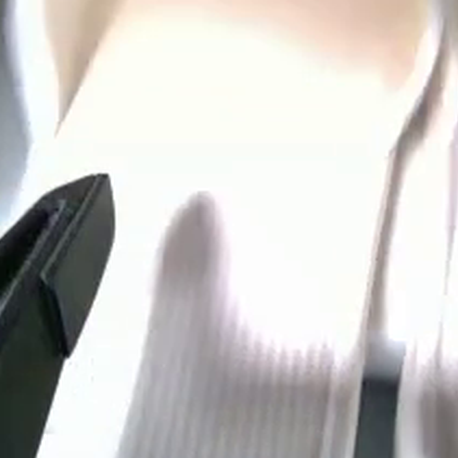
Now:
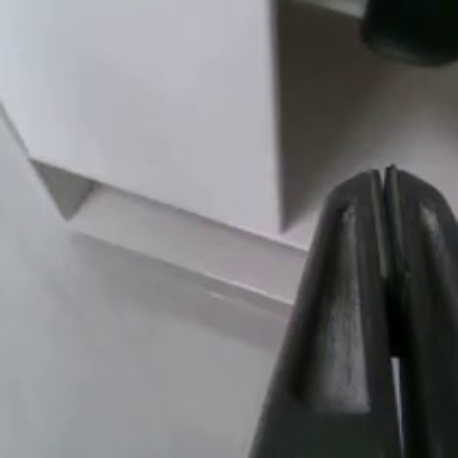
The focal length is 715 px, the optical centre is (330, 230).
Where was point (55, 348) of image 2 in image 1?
out of view
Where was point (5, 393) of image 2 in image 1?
out of view
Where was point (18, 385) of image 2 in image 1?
out of view
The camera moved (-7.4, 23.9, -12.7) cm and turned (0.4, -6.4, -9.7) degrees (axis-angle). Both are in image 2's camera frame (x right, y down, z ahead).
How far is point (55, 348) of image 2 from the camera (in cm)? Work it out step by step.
Same point in image 1: out of view, so can't triangulate
Depth by eye ≈ 74.1 cm
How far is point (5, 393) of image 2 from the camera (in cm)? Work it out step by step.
Same point in image 1: out of view, so can't triangulate
Depth by eye ≈ 71.4 cm
